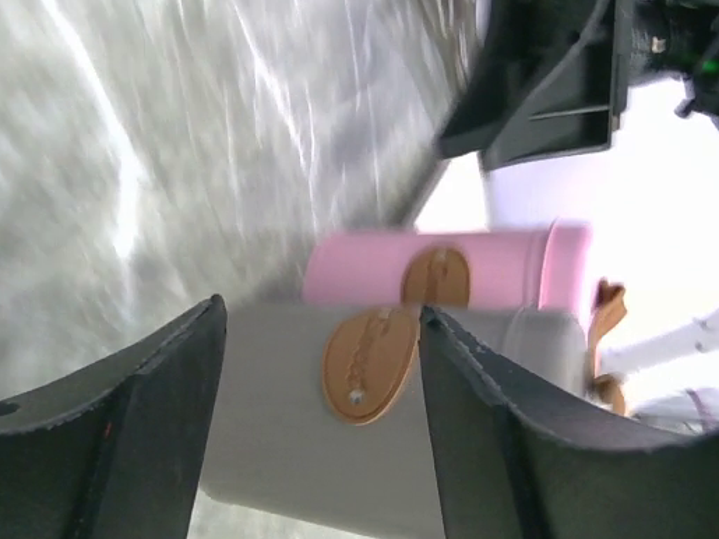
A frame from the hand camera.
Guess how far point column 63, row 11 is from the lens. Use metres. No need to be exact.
Depth: 0.20 metres.
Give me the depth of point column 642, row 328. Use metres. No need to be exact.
0.94 metres, roughly.
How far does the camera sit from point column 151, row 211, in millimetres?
Depth: 235 millimetres.
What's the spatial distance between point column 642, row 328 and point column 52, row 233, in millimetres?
Around 963 millimetres, point to point.
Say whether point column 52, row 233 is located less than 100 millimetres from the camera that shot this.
No
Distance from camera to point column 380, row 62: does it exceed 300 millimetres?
Yes
